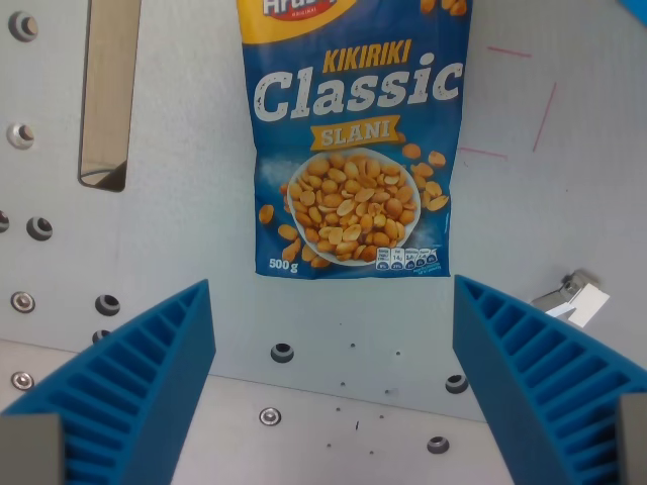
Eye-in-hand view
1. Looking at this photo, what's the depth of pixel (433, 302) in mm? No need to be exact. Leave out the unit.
533
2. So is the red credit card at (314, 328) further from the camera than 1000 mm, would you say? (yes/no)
No red credit card in view.
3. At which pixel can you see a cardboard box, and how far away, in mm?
Cardboard box not visible.
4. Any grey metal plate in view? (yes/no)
Yes.
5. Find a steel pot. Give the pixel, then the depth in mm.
Steel pot not visible.
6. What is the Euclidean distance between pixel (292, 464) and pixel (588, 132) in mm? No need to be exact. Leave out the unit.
412
